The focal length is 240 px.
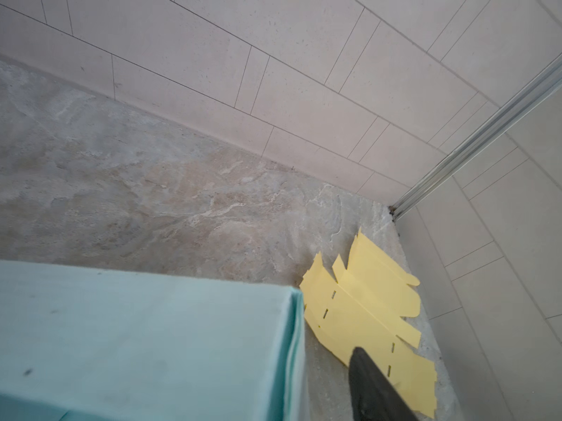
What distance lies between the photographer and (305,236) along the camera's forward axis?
50.9 centimetres

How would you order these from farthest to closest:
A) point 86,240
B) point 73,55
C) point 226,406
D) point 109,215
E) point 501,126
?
point 501,126 → point 73,55 → point 109,215 → point 86,240 → point 226,406

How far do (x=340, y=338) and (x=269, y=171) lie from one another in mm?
374

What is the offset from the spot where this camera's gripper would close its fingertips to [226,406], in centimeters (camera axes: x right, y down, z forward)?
(-2.3, 1.9, 0.2)

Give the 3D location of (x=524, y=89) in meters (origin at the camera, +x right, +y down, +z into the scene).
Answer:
(0.530, -0.245, 0.519)

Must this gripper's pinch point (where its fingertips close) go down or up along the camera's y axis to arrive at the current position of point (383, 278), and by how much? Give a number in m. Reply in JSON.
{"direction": "down", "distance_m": 0.090}

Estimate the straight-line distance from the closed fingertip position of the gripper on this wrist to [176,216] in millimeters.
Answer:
367

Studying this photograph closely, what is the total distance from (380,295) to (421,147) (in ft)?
1.269

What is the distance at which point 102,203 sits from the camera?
37.0cm

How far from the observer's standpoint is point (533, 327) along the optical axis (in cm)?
41.2

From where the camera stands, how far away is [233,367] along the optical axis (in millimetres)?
108

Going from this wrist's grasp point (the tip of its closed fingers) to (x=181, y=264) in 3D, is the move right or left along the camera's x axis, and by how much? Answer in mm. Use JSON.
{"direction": "left", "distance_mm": 153}

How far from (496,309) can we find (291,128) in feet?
1.907

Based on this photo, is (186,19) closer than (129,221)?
No

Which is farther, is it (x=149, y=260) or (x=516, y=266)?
(x=516, y=266)

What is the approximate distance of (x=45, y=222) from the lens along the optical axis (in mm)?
323

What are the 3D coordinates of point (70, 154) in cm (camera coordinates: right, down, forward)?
(-33.8, -8.3, 39.7)

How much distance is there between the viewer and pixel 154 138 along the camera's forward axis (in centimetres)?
49.4

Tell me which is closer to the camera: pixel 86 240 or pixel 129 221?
pixel 86 240

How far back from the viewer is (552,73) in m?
0.486

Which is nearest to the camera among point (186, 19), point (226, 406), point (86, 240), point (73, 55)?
point (226, 406)

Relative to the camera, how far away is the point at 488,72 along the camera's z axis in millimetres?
501

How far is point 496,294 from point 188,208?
64.5 centimetres

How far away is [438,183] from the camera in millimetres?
671

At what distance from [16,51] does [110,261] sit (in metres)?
0.452

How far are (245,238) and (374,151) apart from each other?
0.420m

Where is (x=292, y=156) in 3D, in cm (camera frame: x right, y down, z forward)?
(3.2, -13.1, 64.5)
